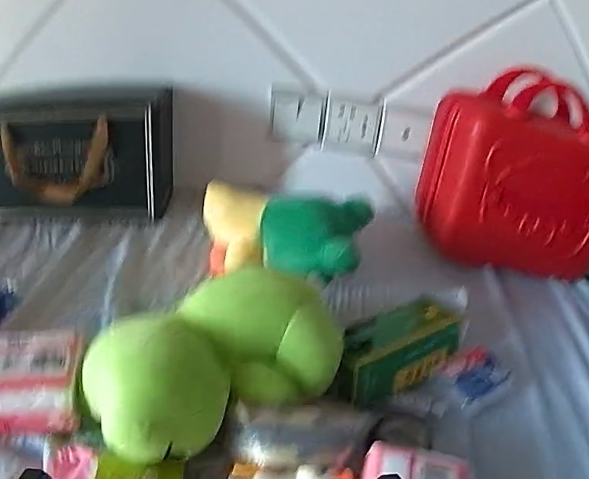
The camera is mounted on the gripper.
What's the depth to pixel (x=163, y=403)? around 0.279 m
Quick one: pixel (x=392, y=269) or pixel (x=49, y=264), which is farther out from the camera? pixel (x=392, y=269)
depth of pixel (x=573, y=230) around 0.618 m
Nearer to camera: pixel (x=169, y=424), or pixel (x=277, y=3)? pixel (x=169, y=424)
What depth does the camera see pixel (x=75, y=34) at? around 0.603 m
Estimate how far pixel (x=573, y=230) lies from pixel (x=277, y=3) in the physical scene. around 0.511 m
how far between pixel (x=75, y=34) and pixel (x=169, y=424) around 0.582 m
